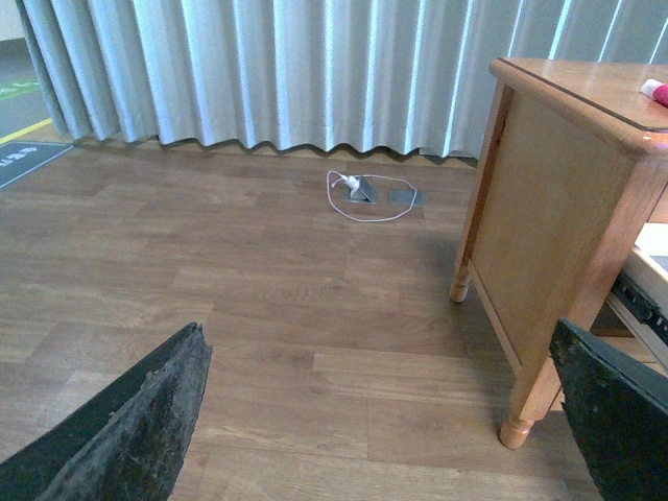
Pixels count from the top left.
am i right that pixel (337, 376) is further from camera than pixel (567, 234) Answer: Yes.
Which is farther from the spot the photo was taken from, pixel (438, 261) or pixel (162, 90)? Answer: pixel (162, 90)
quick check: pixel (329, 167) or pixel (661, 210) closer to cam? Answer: pixel (661, 210)
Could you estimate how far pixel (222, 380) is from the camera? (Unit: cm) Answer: 78.2
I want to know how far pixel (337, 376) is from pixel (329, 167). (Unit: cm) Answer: 109.0
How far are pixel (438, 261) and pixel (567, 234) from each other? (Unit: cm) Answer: 64.8
